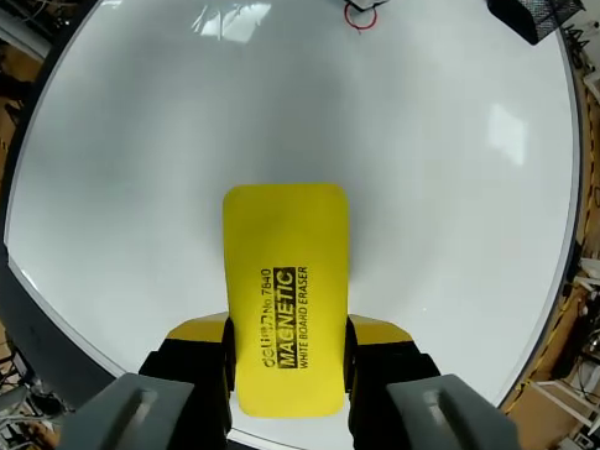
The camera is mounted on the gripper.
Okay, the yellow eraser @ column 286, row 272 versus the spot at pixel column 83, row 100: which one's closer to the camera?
yellow eraser @ column 286, row 272
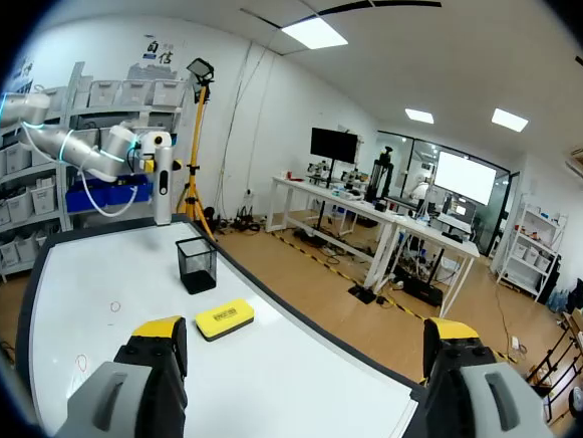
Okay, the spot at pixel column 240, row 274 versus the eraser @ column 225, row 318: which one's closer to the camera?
eraser @ column 225, row 318
